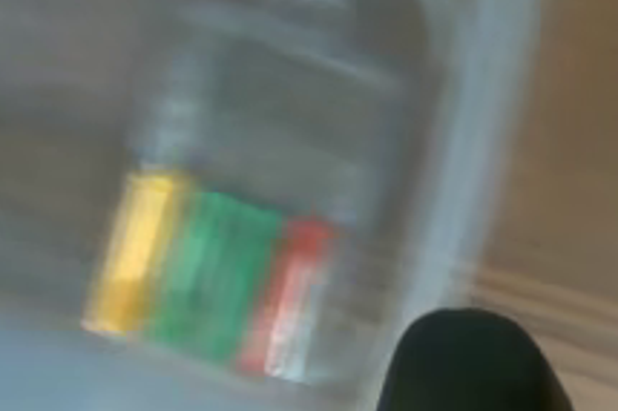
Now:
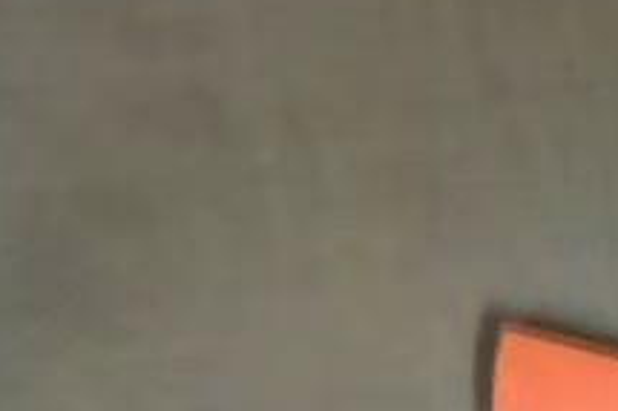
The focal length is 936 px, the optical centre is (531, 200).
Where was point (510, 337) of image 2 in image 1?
out of view
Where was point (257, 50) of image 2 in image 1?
out of view
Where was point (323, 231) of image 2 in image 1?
out of view
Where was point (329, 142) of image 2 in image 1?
out of view
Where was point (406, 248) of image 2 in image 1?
out of view
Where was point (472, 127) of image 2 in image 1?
out of view
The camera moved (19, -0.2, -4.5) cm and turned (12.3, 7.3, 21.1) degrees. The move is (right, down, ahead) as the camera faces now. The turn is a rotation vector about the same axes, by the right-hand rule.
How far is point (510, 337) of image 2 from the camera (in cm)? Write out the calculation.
Match in image 1: out of view, so can't triangulate
Depth by eye ≈ 35.6 cm
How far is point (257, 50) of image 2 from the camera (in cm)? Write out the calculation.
Match in image 1: out of view, so can't triangulate
Depth by eye ≈ 36.7 cm
